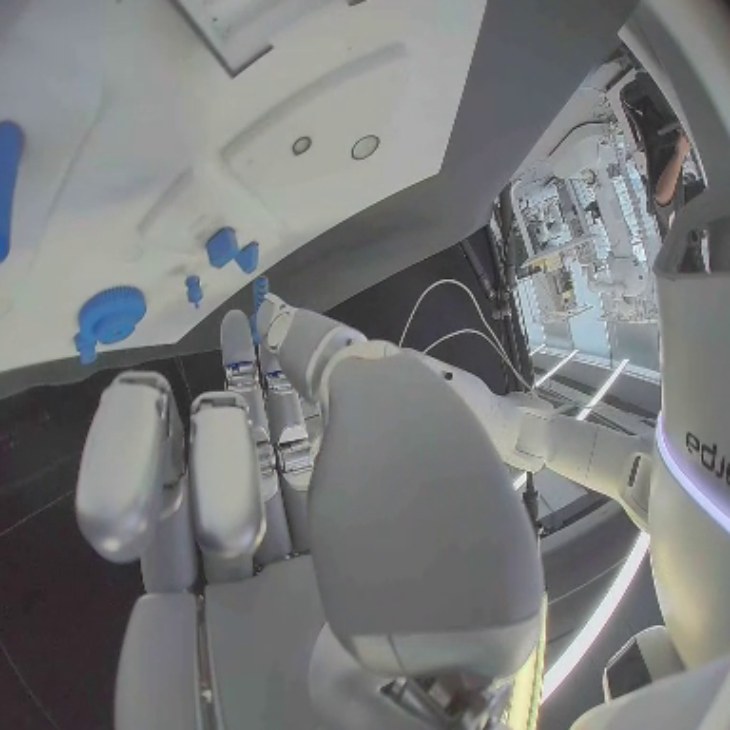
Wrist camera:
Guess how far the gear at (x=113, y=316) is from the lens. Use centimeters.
14.0cm
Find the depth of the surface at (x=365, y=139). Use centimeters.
15.7cm
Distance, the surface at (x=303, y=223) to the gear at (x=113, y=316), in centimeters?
18.1cm
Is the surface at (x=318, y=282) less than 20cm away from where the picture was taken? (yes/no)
no
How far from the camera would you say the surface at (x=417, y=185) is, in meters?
0.263m
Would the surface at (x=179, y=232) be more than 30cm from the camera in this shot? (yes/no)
no
